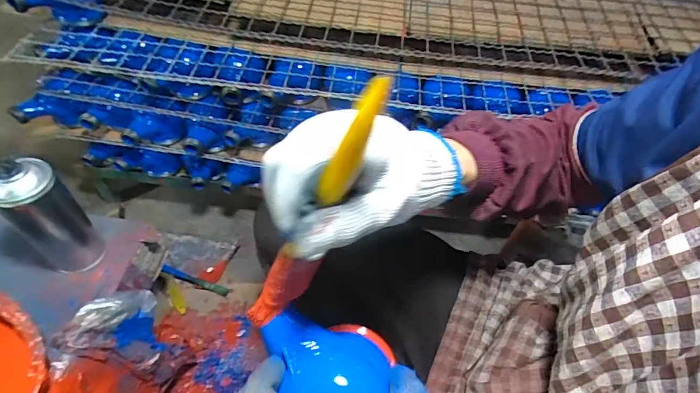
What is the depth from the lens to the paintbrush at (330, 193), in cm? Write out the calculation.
Edges: (391, 76), (262, 325)
Actual size across the line of sight ≈ 15.7 cm
Size in the image = √((391 − 262)² + (325 − 76)²) = 280 px
Focal length ≈ 400 px
Distance from the camera = focal length × actual size / size in the image = 400 × 15.7 / 280 = 22.4 cm
